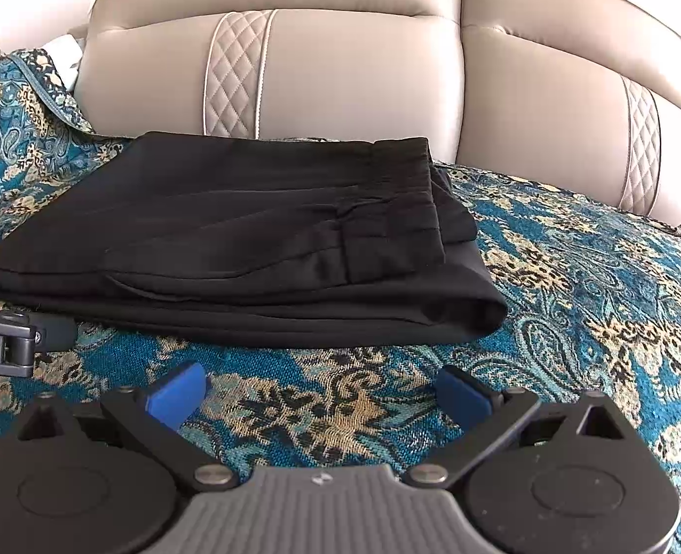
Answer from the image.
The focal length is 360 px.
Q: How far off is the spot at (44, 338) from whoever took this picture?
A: 13.3 cm
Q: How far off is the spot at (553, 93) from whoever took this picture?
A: 45.6 cm
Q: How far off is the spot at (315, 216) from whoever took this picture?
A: 18.1 cm
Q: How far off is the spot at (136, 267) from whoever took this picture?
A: 16.2 cm
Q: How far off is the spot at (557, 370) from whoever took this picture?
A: 16.1 cm
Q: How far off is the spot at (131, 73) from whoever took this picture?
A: 47.6 cm
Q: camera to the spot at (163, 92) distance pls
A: 47.8 cm
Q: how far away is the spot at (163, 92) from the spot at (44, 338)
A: 48.8 cm
